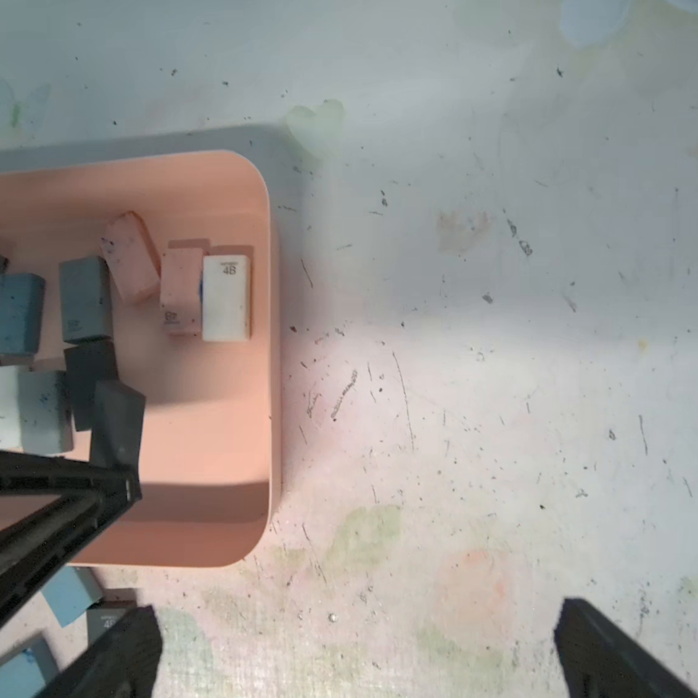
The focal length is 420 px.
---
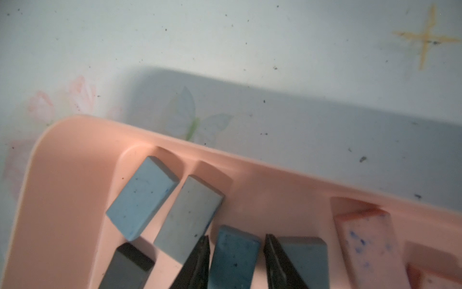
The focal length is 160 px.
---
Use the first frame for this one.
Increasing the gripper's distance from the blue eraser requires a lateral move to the right.
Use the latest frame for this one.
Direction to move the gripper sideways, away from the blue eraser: right.
